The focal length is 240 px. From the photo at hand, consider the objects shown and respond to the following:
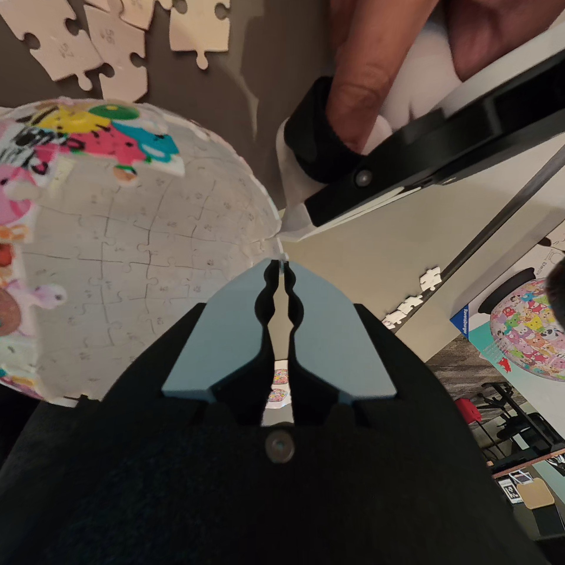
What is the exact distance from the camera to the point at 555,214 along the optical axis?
0.273m

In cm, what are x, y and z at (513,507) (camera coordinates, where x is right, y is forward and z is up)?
(303.4, 311.9, -295.6)

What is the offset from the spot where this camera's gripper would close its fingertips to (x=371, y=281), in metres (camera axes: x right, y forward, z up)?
(0.103, 0.131, -0.009)

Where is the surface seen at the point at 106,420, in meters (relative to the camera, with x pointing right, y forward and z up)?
(-0.042, 0.057, -0.033)

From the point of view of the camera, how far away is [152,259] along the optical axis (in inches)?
4.59

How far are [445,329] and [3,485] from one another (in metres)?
0.569

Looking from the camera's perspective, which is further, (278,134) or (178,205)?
(278,134)

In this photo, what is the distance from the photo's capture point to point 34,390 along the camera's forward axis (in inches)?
2.74

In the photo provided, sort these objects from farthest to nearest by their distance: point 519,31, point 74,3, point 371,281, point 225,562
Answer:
point 371,281
point 74,3
point 519,31
point 225,562

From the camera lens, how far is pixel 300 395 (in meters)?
0.075

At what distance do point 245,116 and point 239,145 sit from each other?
0.053 ft

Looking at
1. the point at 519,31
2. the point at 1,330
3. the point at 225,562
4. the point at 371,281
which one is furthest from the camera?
the point at 371,281

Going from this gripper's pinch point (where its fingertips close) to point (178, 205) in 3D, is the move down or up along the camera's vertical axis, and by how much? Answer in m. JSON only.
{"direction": "up", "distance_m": 0.024}

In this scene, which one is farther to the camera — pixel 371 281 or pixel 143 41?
pixel 371 281

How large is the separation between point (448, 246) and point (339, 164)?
0.234 metres

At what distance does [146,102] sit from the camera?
0.129 meters

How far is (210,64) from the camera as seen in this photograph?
0.126 m

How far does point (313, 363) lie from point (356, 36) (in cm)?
10.5

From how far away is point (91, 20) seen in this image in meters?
0.106

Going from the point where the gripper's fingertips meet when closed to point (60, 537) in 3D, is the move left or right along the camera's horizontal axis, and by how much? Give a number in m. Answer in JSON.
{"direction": "left", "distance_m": 0.036}

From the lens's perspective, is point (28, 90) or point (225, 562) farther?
point (28, 90)

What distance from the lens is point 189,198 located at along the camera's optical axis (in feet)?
0.348

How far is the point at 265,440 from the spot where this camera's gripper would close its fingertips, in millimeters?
103

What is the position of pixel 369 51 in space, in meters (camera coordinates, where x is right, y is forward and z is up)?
(0.028, 0.076, 0.074)

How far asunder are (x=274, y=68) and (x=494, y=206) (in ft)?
0.821

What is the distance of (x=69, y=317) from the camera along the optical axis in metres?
0.073
